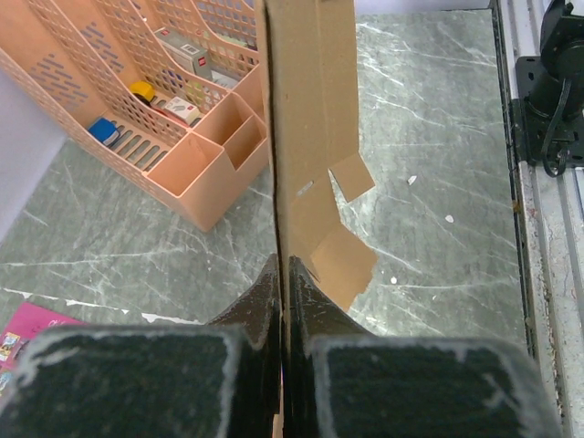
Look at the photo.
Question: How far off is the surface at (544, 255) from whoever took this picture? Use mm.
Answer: 395 millimeters.

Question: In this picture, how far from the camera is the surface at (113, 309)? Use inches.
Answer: It's about 17.7 inches away.

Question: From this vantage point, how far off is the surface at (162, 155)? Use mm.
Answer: Around 563 millimeters.

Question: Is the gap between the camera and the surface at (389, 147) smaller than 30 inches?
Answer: Yes

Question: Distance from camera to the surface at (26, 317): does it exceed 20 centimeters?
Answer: Yes

